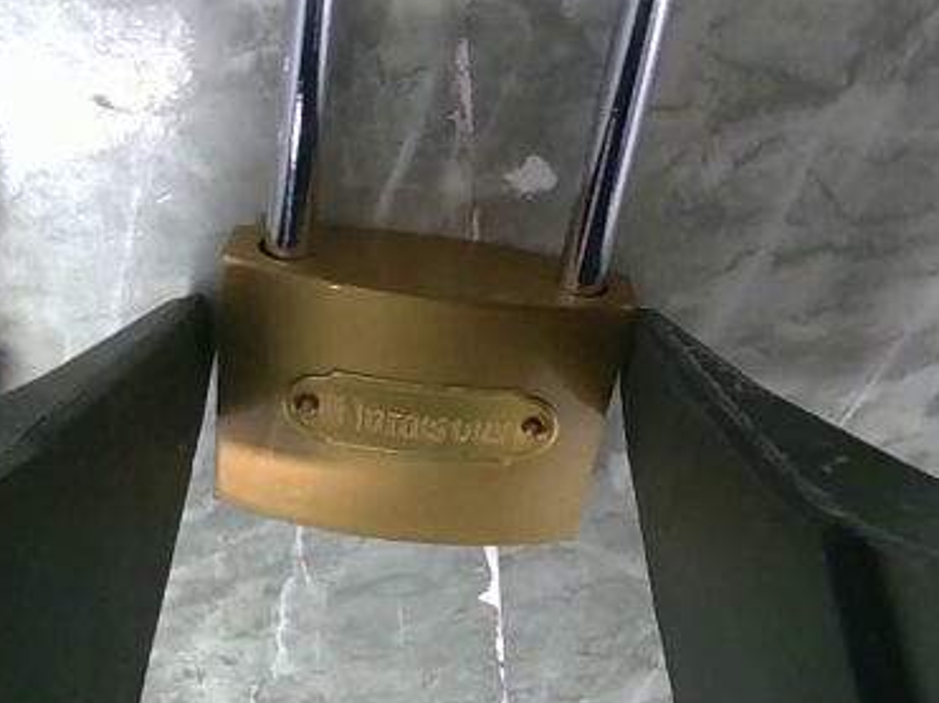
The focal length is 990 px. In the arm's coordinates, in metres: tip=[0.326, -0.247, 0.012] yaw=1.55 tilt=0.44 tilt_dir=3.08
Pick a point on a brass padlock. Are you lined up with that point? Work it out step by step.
Brass padlock: at (416, 385)
Spot straight below the gripper: (415, 326)
Gap right in the image ≈ 0.001 m
Gap up in the image ≈ -0.001 m
Image right, in the arm's axes = (cos(yaw), sin(yaw)) = (cos(1.55), sin(1.55)) = (0.021, 1.000)
Image up, in the arm's axes = (-sin(yaw), cos(yaw)) = (-1.000, 0.021)
Move = gap right · image right + gap up · image up = 0.001 · (0.021, 1.000) + (-0.001) · (-1.000, 0.021) = (0.001, 0.001) m
Target = tip + move = (0.326, -0.247) + (0.001, 0.001) = (0.327, -0.246) m
Distance to move = √(0.001² + 0.001²) = 0.001 m
Lined up (within 0.02 m)? 0.001 < 0.02, so yes
